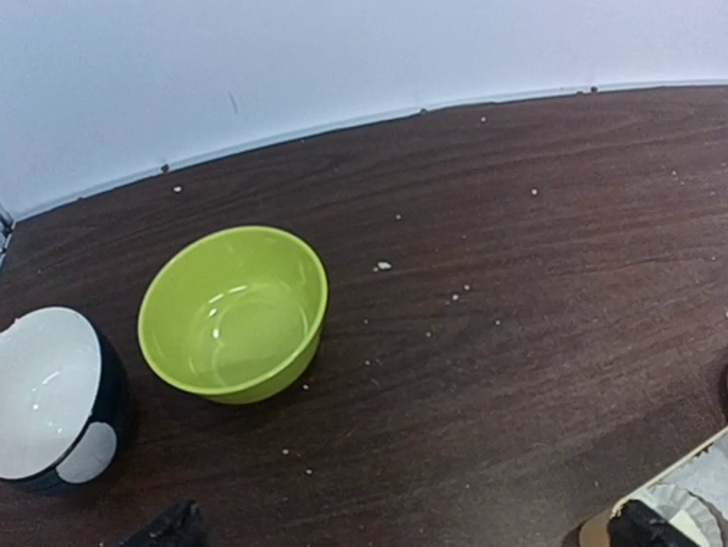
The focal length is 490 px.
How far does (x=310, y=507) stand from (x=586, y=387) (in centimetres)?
17.2

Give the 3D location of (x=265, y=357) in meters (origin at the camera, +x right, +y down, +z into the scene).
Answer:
(-0.060, 0.050, 0.288)

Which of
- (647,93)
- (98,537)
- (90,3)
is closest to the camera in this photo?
(98,537)

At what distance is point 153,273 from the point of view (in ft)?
1.18

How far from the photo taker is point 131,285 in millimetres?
353

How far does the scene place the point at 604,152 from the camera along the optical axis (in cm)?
39.2

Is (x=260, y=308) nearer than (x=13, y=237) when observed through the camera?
Yes

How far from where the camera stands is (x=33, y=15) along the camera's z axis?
0.32 meters

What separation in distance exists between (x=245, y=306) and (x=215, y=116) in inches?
9.15

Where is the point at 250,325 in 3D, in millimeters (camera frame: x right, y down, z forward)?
(-73, 33, 303)

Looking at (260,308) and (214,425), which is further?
(260,308)

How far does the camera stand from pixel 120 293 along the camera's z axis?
1.148 feet

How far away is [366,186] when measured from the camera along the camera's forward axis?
1.283 ft

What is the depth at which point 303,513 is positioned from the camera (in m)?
0.24

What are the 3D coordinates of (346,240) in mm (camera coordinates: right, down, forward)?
(-13, -24, 355)

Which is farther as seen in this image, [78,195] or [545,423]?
[78,195]

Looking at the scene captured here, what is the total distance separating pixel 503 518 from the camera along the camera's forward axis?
0.725 ft

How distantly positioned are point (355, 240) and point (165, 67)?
0.25 m

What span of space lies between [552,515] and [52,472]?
260 millimetres

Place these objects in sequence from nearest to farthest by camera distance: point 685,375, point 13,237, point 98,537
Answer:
point 98,537 → point 685,375 → point 13,237

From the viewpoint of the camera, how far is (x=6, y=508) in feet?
0.80

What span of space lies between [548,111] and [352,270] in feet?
0.88

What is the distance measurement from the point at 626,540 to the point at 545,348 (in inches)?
8.31
